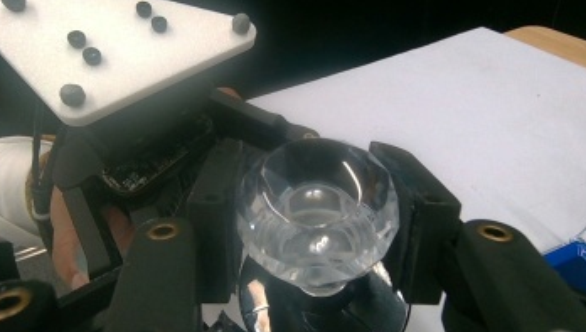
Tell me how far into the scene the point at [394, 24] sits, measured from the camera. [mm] 1259 millimeters
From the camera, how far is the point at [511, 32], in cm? 55 centimeters
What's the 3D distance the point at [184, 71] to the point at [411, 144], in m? 0.30 meters
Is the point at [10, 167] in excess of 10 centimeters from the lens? Yes
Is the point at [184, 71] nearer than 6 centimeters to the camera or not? No
